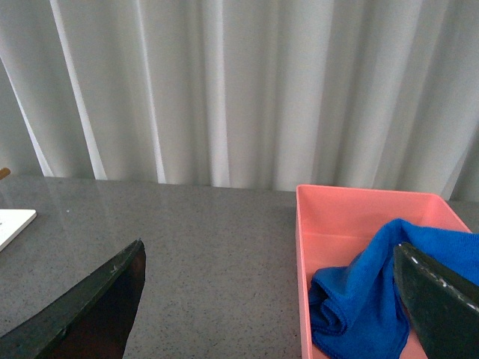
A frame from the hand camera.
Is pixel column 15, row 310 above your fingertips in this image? No.
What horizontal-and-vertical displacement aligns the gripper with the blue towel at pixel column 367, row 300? 163 mm right, 267 mm down.
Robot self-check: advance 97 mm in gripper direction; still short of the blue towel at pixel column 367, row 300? Yes.
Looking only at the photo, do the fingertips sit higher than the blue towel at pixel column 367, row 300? Yes.
